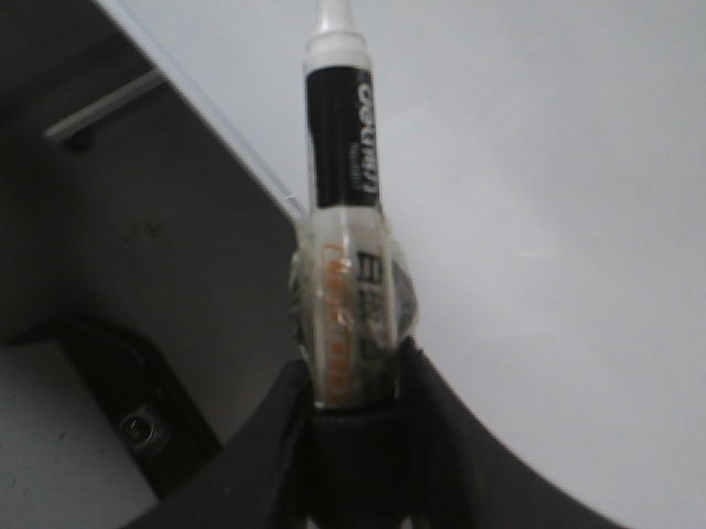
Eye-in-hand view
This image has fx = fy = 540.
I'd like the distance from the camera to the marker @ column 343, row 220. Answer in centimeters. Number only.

11.1

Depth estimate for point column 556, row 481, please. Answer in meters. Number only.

0.303

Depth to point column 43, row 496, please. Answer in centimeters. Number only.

57.1

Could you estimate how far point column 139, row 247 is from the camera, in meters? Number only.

0.958

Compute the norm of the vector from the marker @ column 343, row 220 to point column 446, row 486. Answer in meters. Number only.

0.057

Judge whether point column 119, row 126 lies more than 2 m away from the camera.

No.

